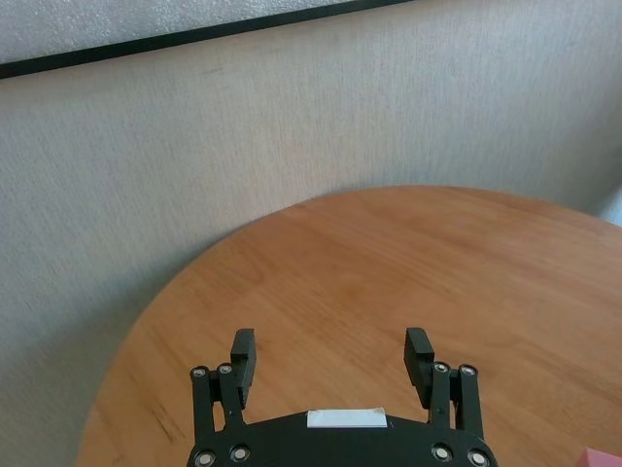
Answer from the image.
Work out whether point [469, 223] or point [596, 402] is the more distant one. Point [469, 223]
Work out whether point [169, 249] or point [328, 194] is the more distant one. Point [328, 194]
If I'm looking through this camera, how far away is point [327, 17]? Approx. 46 centimetres
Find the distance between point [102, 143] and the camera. Approx. 41 centimetres
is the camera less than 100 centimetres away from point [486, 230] Yes
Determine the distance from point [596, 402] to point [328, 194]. Approx. 40 centimetres
